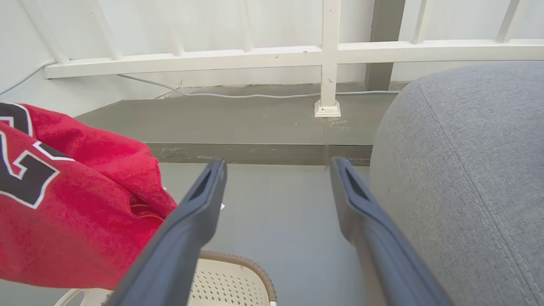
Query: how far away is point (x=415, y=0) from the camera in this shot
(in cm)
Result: 69.0 cm.
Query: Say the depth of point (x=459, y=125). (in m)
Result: 0.264 m.
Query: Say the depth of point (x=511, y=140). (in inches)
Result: 8.9 in.
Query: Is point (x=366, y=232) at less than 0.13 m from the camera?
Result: Yes.
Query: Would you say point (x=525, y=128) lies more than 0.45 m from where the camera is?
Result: No.
